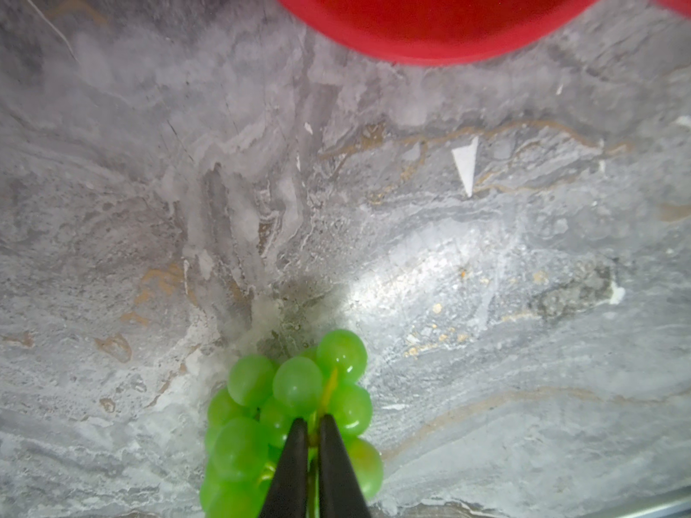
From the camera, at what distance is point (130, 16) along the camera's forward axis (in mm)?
88

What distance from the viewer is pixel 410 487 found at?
170 mm

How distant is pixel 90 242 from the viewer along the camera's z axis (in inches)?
4.19

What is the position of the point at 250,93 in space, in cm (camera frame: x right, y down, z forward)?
(-3.4, -5.4, 9.9)

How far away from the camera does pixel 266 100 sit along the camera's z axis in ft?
0.330

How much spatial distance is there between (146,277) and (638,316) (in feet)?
0.725

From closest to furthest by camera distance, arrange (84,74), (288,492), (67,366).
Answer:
(288,492), (84,74), (67,366)

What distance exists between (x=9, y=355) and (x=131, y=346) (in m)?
0.057

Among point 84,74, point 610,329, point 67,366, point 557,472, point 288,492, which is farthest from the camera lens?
point 557,472

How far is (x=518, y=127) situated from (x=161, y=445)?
21.2cm

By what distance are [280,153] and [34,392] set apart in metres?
0.160

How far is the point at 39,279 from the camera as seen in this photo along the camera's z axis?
0.108 meters

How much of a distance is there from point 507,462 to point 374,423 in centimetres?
8.2

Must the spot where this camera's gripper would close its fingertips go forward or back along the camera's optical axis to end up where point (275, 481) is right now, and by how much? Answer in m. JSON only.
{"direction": "back", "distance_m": 0.028}

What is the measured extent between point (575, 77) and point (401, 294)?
0.095 meters

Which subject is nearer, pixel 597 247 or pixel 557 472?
pixel 597 247

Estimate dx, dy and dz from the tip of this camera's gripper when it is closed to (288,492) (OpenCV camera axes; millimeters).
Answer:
(-2, -4, -31)

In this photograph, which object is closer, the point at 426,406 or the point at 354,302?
the point at 354,302

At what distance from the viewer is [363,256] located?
12.3 centimetres

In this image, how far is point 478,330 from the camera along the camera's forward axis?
0.463ft

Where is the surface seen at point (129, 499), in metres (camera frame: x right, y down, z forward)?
(-0.124, 0.129, 0.151)

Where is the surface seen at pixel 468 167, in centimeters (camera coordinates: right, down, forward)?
(4.6, -3.2, 11.7)

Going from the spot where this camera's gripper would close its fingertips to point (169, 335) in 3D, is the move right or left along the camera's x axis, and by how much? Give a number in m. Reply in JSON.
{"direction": "left", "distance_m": 0.069}

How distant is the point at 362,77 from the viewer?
10.3cm

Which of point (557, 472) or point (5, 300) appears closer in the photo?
point (5, 300)

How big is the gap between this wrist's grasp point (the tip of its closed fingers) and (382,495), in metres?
0.112

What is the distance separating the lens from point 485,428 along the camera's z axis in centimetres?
16.1
